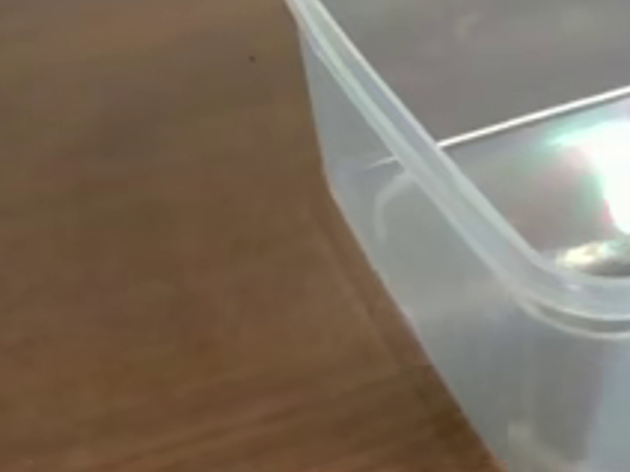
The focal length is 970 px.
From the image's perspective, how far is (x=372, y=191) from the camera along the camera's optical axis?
322mm

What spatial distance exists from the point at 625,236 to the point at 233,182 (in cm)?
14.2

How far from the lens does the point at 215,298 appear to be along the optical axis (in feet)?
1.114

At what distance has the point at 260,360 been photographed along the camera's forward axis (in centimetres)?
31.7

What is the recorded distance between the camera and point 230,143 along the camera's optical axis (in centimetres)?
40.8

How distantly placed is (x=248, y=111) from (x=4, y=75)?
13.6 centimetres

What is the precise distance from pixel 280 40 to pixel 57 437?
0.791ft

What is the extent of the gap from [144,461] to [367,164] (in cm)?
11.5

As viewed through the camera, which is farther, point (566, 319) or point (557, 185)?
point (557, 185)

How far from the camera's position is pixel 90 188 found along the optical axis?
15.48 inches

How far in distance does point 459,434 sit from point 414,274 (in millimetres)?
48

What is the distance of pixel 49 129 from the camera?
0.429 meters

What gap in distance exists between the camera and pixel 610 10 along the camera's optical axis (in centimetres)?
38.0

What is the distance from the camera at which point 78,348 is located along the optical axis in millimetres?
325

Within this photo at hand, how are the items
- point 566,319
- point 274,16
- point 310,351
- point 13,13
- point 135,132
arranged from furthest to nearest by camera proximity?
point 13,13
point 274,16
point 135,132
point 310,351
point 566,319

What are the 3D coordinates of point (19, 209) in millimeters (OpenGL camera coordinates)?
(-123, 11, -387)

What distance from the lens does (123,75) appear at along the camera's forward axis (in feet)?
1.496

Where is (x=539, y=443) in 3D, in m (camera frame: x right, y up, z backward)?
(0.052, -0.050, -0.246)

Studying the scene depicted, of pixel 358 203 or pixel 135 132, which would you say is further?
pixel 135 132

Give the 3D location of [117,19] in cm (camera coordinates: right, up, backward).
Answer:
(-10.5, 11.5, -50.1)

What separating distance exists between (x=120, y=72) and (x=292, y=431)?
0.232 m

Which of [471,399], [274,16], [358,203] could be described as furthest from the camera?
[274,16]
